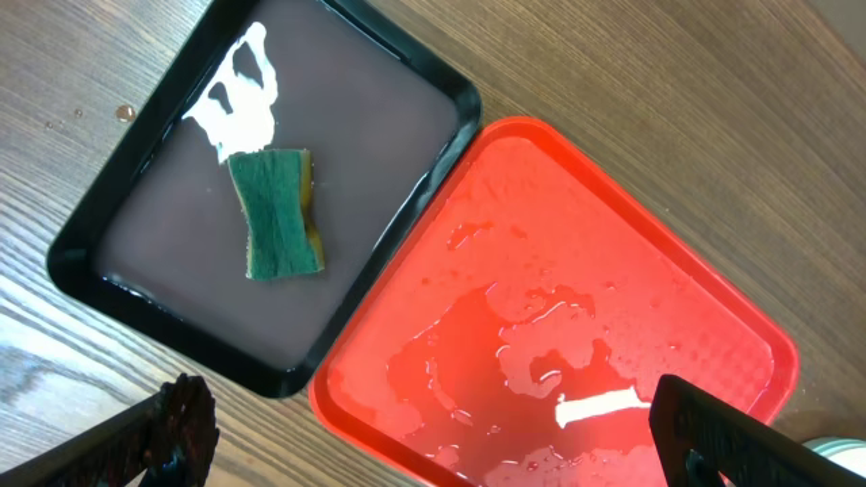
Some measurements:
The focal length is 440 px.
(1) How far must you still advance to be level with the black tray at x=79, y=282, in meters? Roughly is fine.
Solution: Still 0.19 m.
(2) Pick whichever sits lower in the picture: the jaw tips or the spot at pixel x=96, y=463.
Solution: In the picture, the spot at pixel x=96, y=463 appears lower than the jaw tips.
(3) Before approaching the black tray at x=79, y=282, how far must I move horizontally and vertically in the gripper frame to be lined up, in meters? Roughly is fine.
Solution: Shift 0.24 m to the left and 0.08 m down.
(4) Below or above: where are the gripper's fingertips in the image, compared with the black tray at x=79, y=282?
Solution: In the image, the gripper's fingertips are below the black tray at x=79, y=282.
